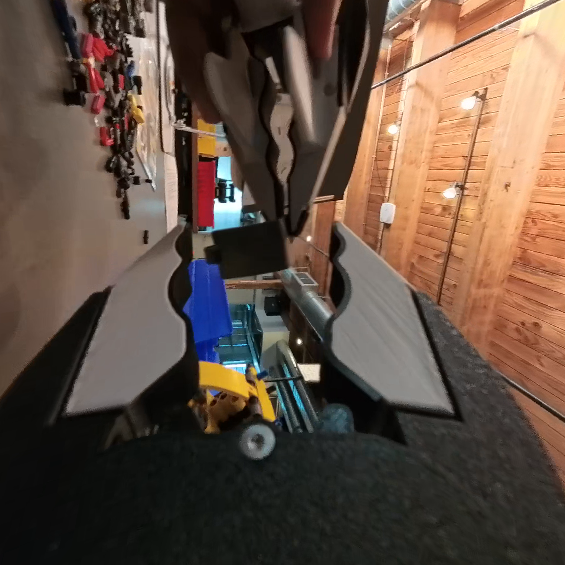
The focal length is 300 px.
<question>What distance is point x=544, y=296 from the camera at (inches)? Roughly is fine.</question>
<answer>100 inches.</answer>
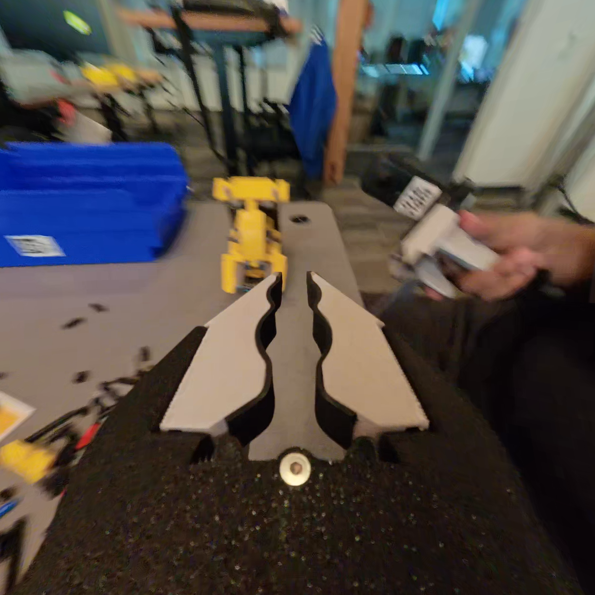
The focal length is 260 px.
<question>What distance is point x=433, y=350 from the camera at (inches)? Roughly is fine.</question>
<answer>16 inches.</answer>
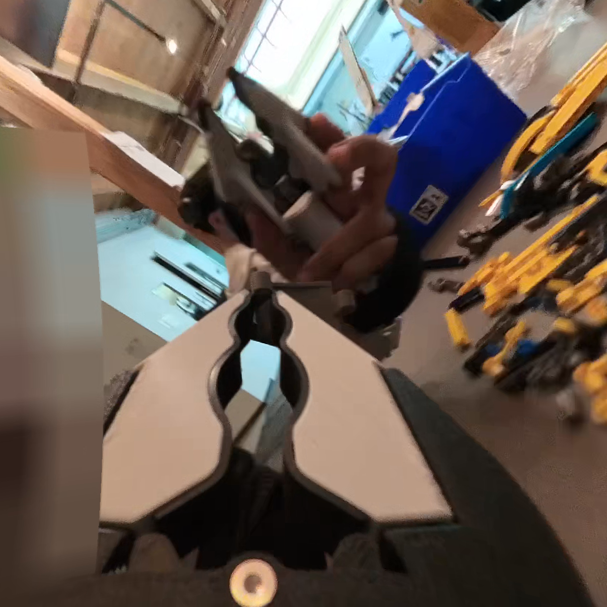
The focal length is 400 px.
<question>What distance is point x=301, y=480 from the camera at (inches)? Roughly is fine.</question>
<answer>3 inches.</answer>
